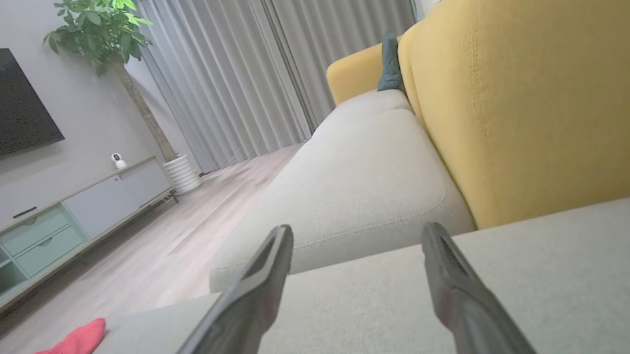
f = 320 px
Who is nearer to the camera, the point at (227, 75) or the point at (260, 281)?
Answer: The point at (260, 281), by the look of it.
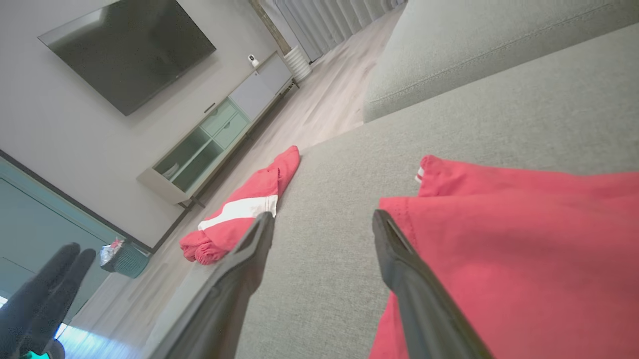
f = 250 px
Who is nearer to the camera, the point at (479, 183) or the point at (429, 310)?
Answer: The point at (429, 310), by the look of it.
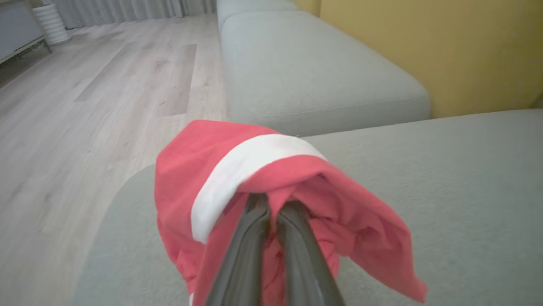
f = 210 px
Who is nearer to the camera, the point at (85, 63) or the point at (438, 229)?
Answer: The point at (438, 229), by the look of it.
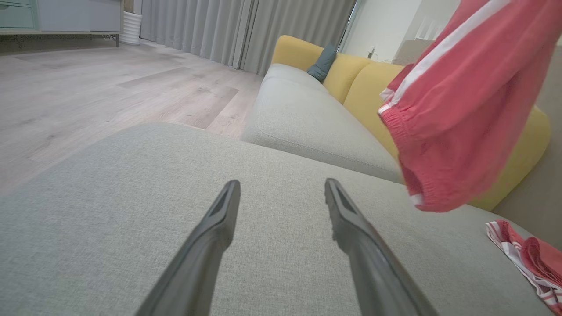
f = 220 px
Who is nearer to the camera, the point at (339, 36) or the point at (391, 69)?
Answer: The point at (391, 69), by the look of it.
